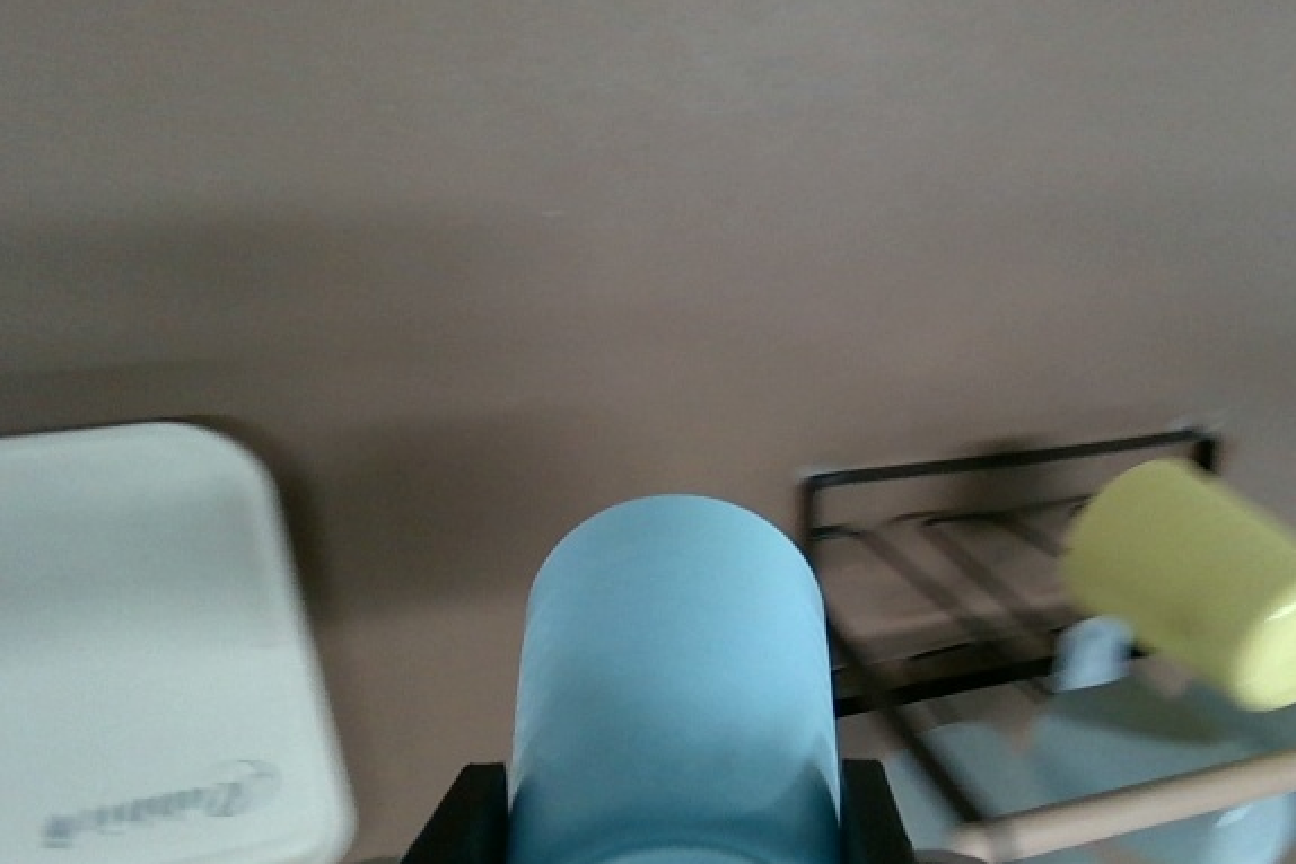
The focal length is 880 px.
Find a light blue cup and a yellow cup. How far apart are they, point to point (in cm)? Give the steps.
Light blue cup: pixel (673, 856), depth ~ 13.6 cm
Yellow cup: pixel (1222, 589), depth ~ 30.1 cm
Difference in the image plane ~ 18.1 cm
Depth difference = 30.1 - 13.6 = 16.5 cm
Distance = sqrt(difference in the image plane**2 + depth difference**2) = sqrt(18.1**2 + 16.5**2) = 24.5 cm
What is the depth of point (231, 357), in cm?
32.7
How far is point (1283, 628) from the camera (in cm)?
29.4
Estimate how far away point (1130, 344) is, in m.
0.439
